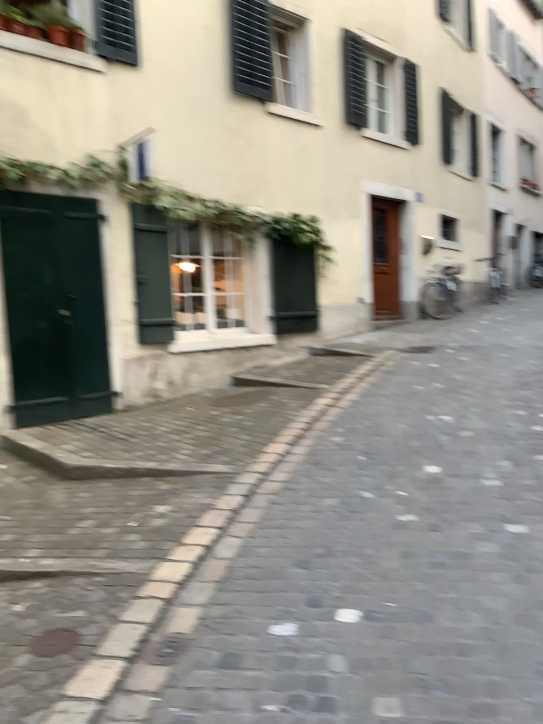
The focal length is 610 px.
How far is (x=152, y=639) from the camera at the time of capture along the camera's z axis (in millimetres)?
2473

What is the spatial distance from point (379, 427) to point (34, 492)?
268cm

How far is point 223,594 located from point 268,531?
0.63m

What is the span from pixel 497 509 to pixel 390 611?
43.7 inches

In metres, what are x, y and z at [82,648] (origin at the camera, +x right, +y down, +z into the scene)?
(-0.75, 1.14, 2.40)

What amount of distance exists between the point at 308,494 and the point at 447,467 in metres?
0.95

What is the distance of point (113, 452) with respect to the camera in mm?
4816

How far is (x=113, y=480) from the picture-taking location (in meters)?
4.32

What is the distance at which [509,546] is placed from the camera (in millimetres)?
2912

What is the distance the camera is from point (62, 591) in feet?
9.38

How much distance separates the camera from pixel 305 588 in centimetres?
275

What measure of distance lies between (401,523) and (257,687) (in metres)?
1.38

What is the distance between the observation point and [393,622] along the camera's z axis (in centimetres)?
243

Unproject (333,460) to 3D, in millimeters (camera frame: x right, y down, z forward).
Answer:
(436, 722, 4336)

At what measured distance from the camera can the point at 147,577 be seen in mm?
2932

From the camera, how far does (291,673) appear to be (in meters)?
2.20

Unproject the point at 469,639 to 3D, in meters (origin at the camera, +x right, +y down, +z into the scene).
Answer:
(0.74, 1.05, 2.29)
